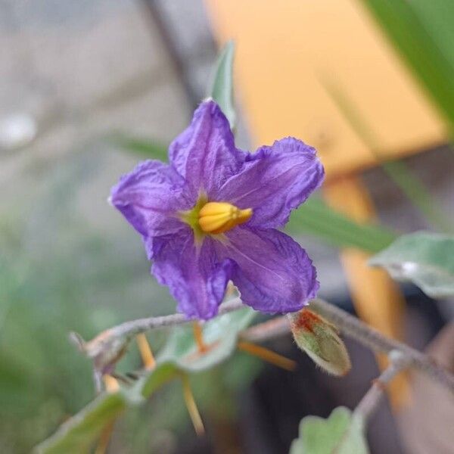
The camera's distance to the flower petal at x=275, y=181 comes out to 13 centimeters.
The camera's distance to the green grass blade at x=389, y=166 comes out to 22 centimeters.
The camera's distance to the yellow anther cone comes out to 13 centimeters.
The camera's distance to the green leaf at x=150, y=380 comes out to 15 centimeters.
